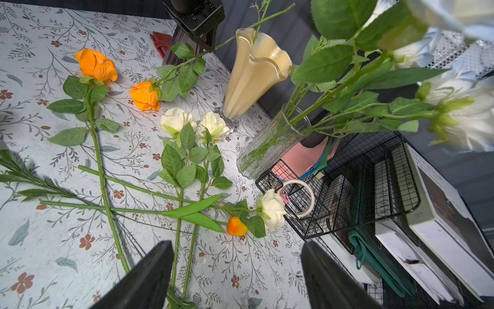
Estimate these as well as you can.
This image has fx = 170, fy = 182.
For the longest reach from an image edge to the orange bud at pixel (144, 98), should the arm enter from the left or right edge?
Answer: right
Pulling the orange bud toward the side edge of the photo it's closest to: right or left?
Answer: left
